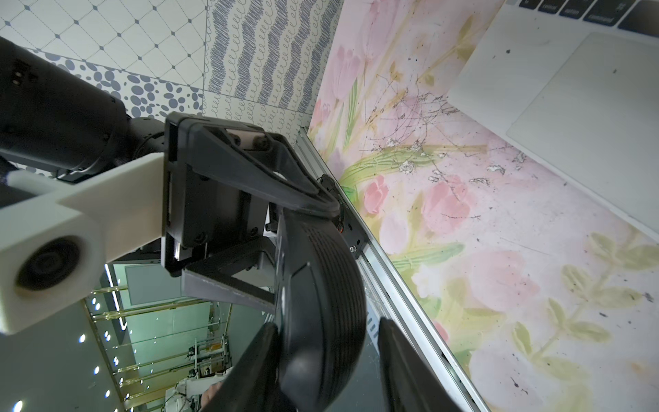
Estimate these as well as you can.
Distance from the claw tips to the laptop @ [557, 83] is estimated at 26 centimetres.
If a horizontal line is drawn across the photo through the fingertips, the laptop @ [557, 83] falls above it.
